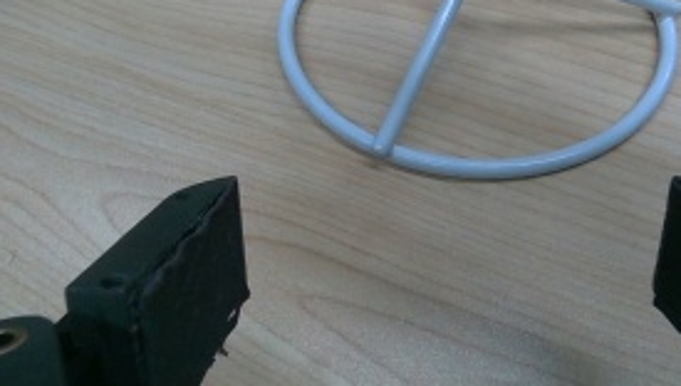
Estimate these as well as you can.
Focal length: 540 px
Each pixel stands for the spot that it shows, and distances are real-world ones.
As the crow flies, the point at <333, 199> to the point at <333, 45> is 6.3 centimeters.
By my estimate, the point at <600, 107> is 15.7 centimeters from the camera.
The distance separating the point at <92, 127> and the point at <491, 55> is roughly 13.0 centimeters.
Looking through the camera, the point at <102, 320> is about 6.5 centimeters away.
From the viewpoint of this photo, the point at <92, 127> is 17.9 centimeters away.
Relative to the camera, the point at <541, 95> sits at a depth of 16.2 centimeters.
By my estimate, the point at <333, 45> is 18.6 centimeters from the camera.
